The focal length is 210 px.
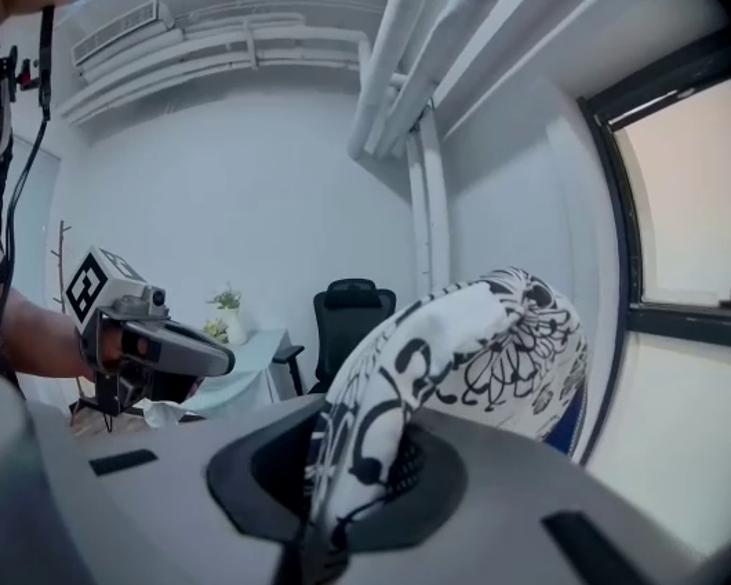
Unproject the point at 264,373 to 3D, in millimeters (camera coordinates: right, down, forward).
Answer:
(-393, 321, 730)

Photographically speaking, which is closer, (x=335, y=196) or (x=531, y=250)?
(x=531, y=250)

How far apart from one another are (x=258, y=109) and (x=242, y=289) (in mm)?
1453

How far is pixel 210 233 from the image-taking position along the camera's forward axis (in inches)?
46.61

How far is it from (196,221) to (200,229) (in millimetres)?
75

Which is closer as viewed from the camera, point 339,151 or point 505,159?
point 505,159

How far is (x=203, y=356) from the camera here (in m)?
0.148

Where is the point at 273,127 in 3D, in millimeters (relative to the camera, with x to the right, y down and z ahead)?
(-668, -1275, 1259)

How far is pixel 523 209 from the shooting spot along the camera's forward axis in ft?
2.417

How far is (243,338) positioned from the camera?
40.00 inches

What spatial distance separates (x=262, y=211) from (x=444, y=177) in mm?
1228

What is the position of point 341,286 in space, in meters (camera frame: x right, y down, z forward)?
(-0.147, -0.039, 1.276)

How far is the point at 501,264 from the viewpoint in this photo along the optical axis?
2.914 feet

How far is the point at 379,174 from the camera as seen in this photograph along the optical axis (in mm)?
1475

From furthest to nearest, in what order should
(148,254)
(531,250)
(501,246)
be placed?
(148,254)
(501,246)
(531,250)

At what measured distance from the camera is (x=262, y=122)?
1.233 metres

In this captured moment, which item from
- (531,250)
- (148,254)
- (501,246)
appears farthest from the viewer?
(148,254)

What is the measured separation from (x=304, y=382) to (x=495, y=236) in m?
1.449

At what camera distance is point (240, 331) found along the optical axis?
39.54 inches

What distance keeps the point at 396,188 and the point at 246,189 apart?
110.6 centimetres

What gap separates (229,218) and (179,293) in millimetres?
643

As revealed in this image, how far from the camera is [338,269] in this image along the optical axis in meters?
1.414

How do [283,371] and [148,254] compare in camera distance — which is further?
[148,254]
